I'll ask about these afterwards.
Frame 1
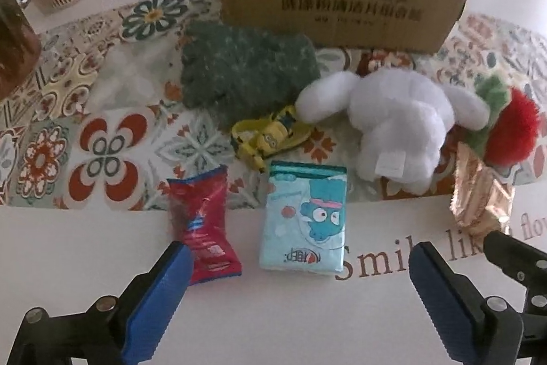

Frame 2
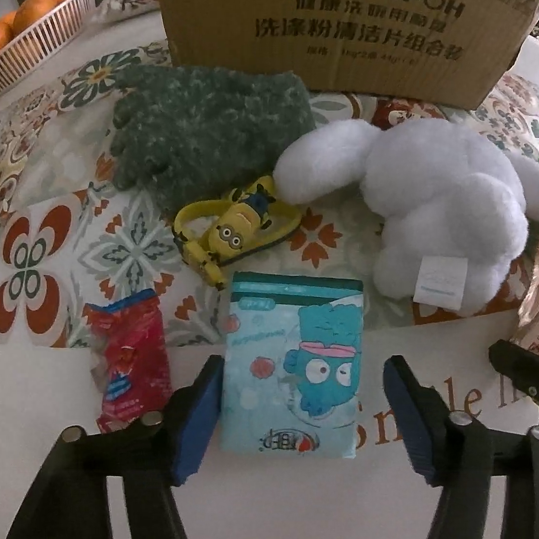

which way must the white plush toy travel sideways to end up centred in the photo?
left

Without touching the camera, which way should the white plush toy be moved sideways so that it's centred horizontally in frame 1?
left

